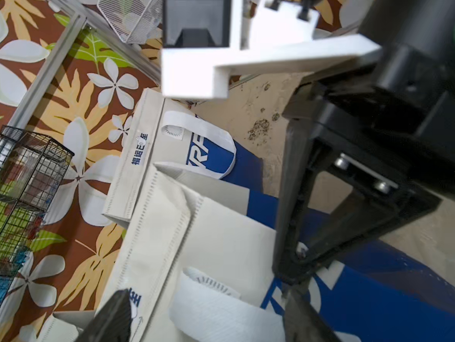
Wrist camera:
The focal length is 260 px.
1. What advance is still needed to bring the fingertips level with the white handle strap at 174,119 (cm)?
The white handle strap at 174,119 is 28.8 cm ahead.
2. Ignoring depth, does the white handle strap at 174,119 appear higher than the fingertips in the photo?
Yes.
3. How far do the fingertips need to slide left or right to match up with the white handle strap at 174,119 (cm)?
Something like 4.8 cm left.
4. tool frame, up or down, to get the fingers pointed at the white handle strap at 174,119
You'd move down.
